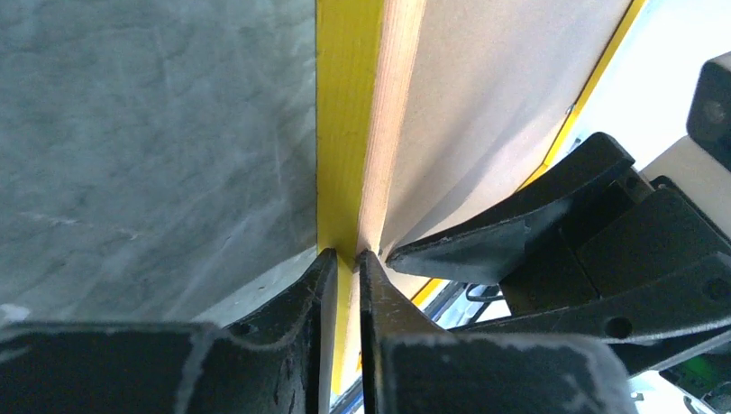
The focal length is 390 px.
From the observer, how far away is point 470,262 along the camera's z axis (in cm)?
20.5

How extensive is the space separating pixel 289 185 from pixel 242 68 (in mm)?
43

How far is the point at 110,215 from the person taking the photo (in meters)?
0.079

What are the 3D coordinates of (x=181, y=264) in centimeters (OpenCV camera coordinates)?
(-4.9, 1.5, 10.3)

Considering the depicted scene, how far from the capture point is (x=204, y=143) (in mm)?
87

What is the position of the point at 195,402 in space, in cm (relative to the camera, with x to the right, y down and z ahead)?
(-1.3, 1.5, 3.0)

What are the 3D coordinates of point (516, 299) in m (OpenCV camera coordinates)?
(0.082, 0.051, 0.211)

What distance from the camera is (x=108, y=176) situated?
0.074 m

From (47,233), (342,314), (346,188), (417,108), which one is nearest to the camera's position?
(47,233)

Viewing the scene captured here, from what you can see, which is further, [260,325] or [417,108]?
[417,108]

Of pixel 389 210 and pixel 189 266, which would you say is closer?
pixel 189 266

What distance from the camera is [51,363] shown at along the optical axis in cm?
3.2

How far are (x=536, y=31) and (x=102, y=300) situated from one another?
0.695ft

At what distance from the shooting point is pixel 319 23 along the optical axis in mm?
92

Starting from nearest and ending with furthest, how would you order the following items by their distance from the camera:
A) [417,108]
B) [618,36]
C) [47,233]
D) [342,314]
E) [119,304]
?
[47,233]
[119,304]
[417,108]
[342,314]
[618,36]

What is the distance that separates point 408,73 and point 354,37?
19 millimetres

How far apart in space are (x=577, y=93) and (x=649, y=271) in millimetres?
271

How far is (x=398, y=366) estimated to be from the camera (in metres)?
0.032

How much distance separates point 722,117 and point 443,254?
0.126 m

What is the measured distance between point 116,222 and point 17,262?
0.017m

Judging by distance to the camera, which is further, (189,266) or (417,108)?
(417,108)

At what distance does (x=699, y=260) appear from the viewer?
0.450ft

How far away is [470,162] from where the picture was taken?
0.778 feet
